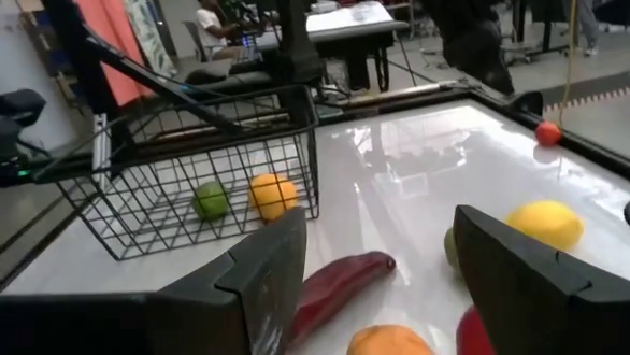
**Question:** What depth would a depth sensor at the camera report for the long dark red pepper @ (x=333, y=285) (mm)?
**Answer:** 277 mm

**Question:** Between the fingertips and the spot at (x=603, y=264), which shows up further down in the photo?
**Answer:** the spot at (x=603, y=264)

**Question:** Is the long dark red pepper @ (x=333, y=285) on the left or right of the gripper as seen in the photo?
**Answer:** left

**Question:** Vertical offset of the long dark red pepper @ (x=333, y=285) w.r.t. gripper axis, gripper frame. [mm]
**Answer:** down by 133 mm

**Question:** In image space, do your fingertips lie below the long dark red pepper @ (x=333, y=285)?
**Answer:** no

